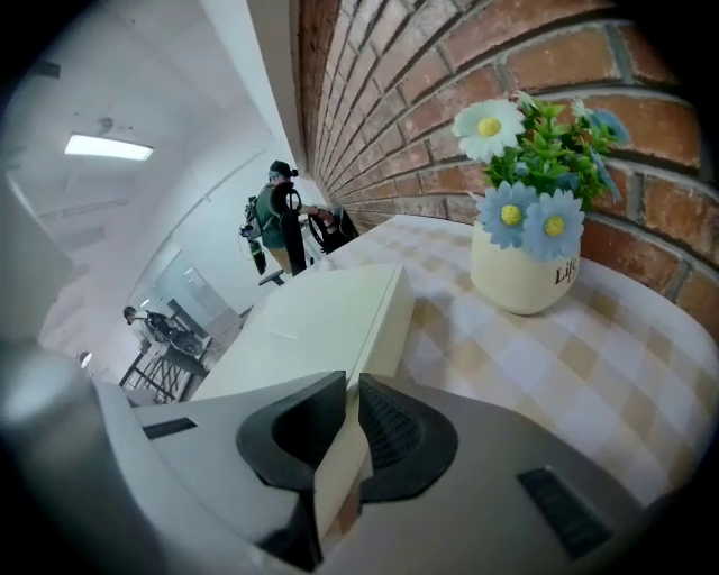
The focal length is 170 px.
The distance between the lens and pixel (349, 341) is 14 centimeters.
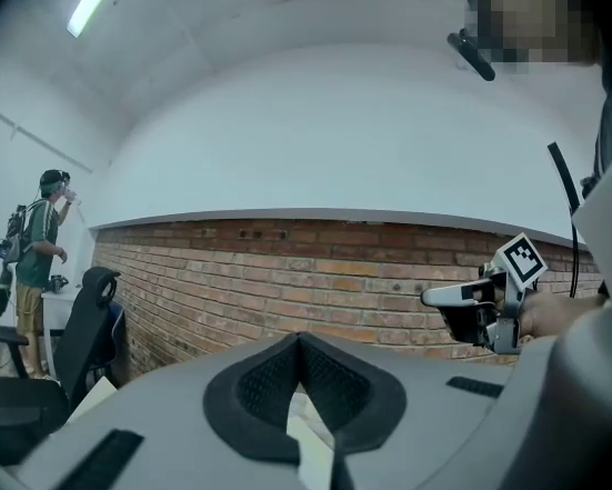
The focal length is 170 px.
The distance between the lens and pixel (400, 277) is 57 centimeters.
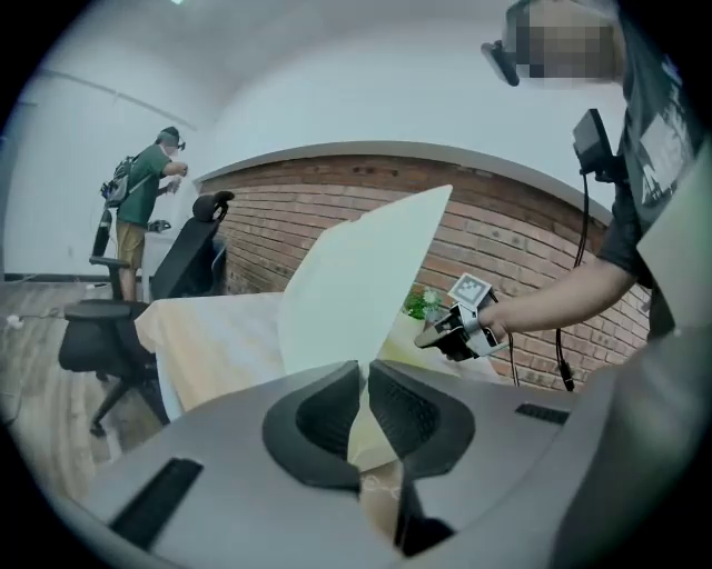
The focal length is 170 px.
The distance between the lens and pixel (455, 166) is 57 centimeters.
